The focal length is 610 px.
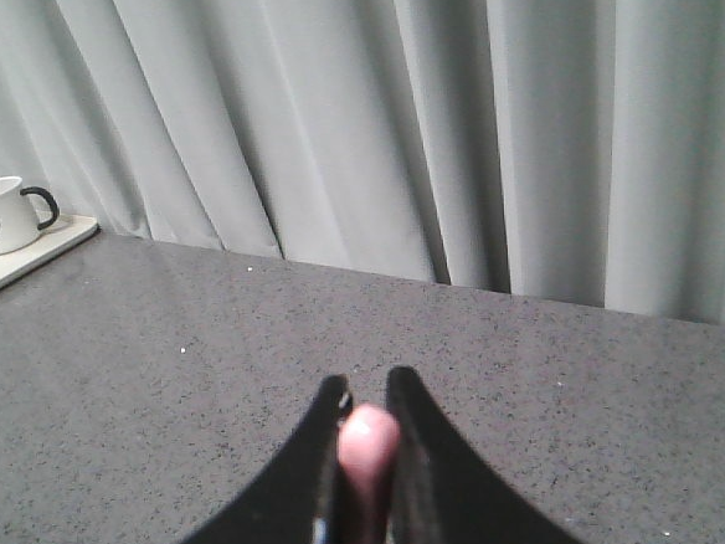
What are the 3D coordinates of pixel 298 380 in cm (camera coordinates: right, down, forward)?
(-5.4, 9.2, 52.3)

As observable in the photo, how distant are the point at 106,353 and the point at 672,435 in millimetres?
506

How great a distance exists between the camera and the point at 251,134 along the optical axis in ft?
2.100

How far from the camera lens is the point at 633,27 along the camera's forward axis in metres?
0.395

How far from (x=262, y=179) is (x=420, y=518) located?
0.625 meters

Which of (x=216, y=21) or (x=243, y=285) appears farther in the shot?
(x=243, y=285)

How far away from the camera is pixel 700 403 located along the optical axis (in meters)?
0.418

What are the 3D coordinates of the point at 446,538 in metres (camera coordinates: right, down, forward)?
(0.009, 0.028, 0.065)

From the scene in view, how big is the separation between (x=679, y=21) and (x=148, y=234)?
68.7 centimetres

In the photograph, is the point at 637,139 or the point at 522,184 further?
the point at 522,184

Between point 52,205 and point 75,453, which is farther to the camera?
point 52,205

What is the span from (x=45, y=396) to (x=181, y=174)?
28.8 centimetres

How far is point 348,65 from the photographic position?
51.6 centimetres

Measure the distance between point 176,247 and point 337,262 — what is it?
25.1 cm

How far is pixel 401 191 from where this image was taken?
0.576 m

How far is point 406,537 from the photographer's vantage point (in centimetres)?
6.5

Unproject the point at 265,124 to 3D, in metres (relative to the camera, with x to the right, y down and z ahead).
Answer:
(-0.099, -0.150, 0.617)

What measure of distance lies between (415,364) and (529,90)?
237mm

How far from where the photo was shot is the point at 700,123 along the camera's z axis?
43.4 centimetres

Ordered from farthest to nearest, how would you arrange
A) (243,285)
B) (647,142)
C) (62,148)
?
(62,148) → (243,285) → (647,142)

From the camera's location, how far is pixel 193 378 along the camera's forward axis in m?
0.556

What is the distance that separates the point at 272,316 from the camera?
2.021 feet

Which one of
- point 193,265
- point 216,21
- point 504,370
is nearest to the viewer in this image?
point 504,370
